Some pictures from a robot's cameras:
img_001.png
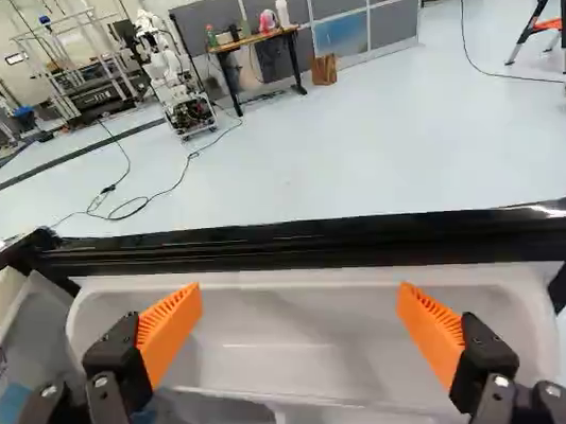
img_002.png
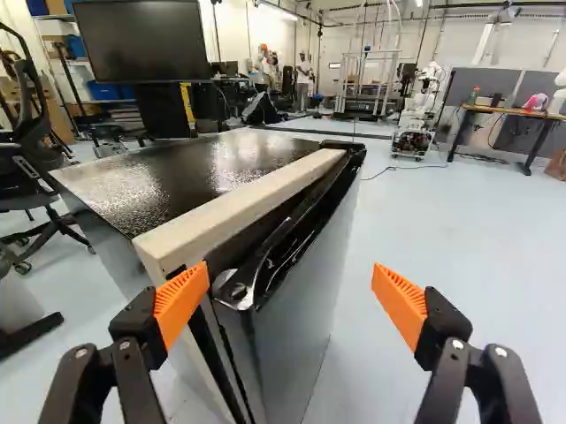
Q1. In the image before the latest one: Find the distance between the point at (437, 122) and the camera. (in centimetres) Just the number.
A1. 204

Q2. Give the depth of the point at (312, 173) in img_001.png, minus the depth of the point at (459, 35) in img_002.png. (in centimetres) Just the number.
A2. -370

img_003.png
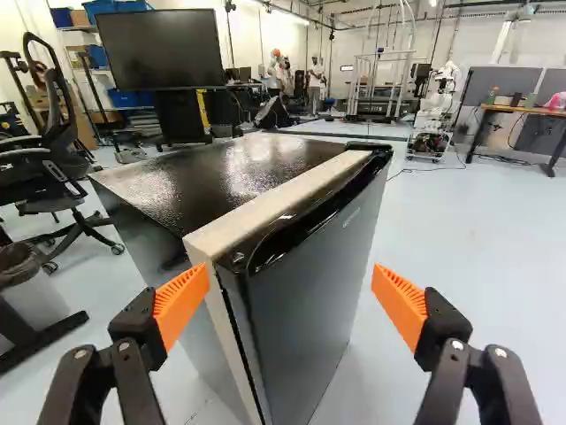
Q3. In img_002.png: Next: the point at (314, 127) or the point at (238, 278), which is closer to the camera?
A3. point at (238, 278)

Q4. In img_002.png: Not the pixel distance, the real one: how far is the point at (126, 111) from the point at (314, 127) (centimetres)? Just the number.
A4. 377

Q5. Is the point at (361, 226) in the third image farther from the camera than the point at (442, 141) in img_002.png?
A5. no

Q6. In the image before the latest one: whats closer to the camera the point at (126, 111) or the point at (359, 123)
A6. point at (126, 111)

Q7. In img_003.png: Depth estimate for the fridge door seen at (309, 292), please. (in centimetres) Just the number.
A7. 31

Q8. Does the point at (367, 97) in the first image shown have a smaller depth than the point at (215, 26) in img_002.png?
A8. yes

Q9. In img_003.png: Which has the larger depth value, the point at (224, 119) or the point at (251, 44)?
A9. point at (251, 44)

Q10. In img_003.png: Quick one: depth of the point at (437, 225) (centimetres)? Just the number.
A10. 170

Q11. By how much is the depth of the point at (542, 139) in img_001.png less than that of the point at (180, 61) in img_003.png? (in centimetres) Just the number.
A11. 134

